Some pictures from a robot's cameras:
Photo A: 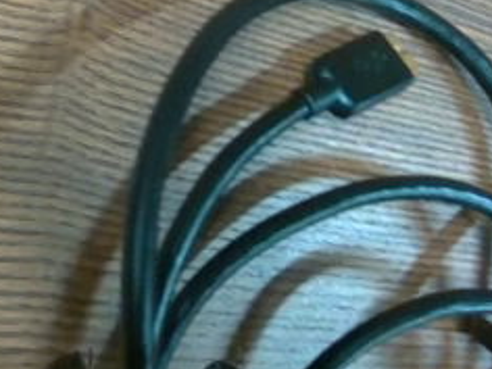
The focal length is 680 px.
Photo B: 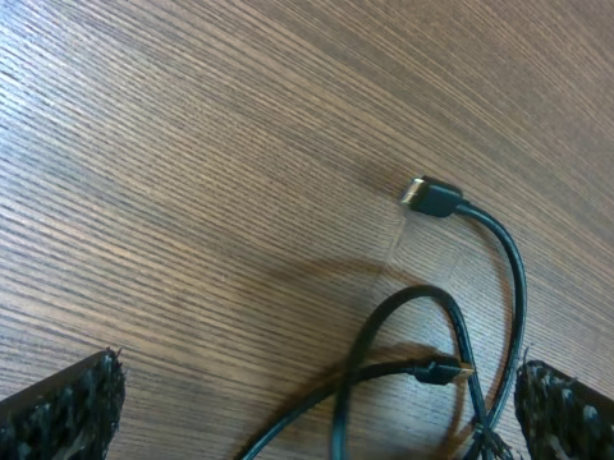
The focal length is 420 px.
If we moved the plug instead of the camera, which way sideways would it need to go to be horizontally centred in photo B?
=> Left.
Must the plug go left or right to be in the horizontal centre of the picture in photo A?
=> Left.
